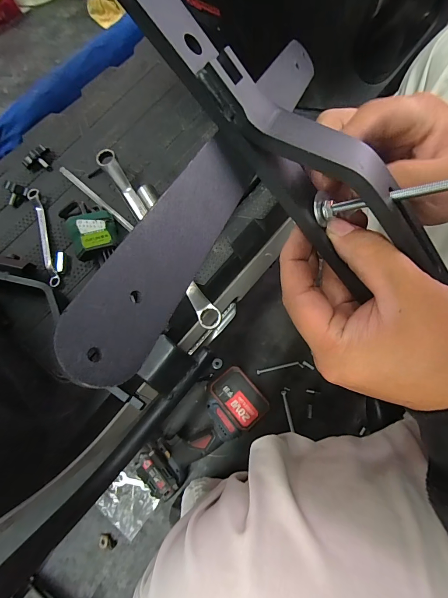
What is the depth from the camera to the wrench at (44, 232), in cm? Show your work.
Edges: (32, 188), (57, 287)
Actual span across the view ≈ 12.7 cm
Span in the image = √((57 - 32)² + (287 - 188)²) = 102 px
Focal length ≈ 310 px
Depth = focal length · actual span / span in the image = 310 · 12.7 / 102 = 38.6 cm
